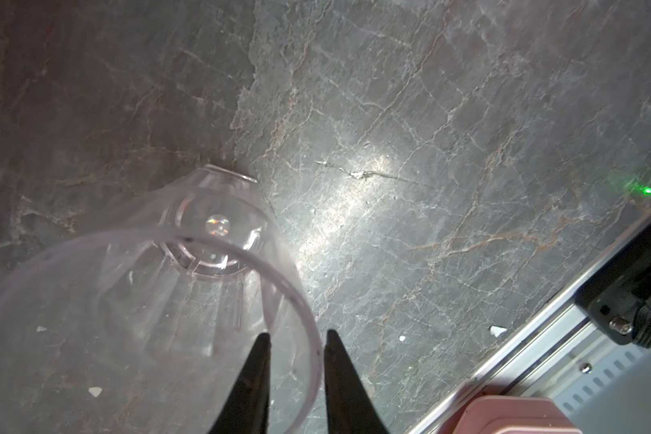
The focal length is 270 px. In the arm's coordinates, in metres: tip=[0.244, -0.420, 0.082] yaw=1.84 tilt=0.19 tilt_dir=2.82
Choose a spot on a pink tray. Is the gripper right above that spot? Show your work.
Pink tray: at (518, 415)
Going straight down, the gripper lands at: (282, 247)
Offset right in the image ~ 0.179 m
Offset up in the image ~ -0.138 m
Image right, in the arm's axes = (cos(yaw), sin(yaw)) = (cos(1.84), sin(1.84)) = (-0.266, 0.964)
Image up, in the arm's axes = (-sin(yaw), cos(yaw)) = (-0.964, -0.266)
Move = offset right * image right + offset up * image up = 0.179 * (-0.266, 0.964) + (-0.138) * (-0.964, -0.266) = (0.085, 0.209) m
Target = tip + move = (0.244, -0.420) + (0.085, 0.209) = (0.329, -0.211) m
Length of the move = sqrt(0.085**2 + 0.209**2) = 0.226 m
Lined up (within 0.02 m)? 0.226 >= 0.02, so no
